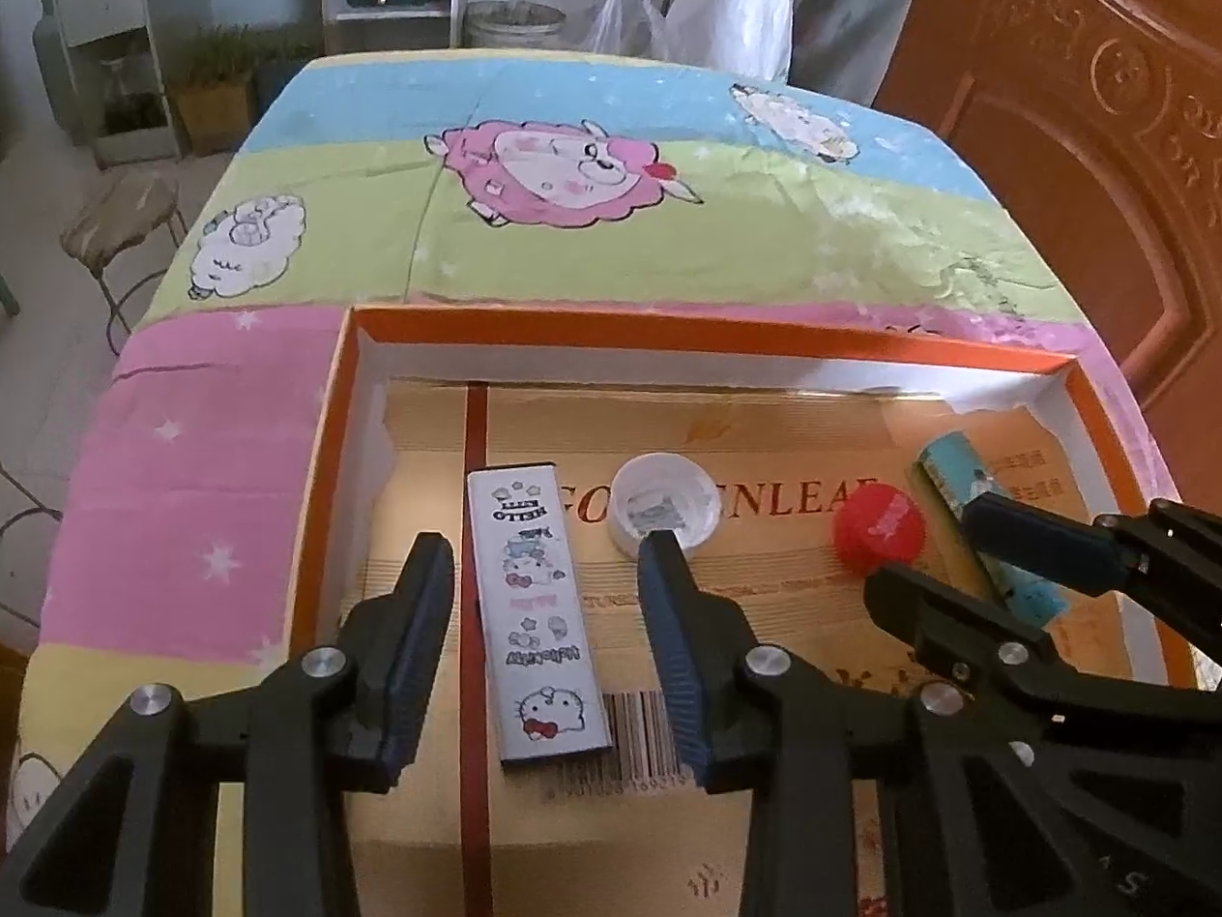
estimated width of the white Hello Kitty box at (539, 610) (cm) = 2.3
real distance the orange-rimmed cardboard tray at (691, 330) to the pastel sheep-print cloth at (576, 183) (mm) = 131
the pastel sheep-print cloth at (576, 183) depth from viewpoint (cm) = 27.3
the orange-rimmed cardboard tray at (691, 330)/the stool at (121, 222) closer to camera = orange-rimmed cardboard tray
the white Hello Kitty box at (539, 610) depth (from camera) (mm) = 133
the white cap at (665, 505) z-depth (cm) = 15.6
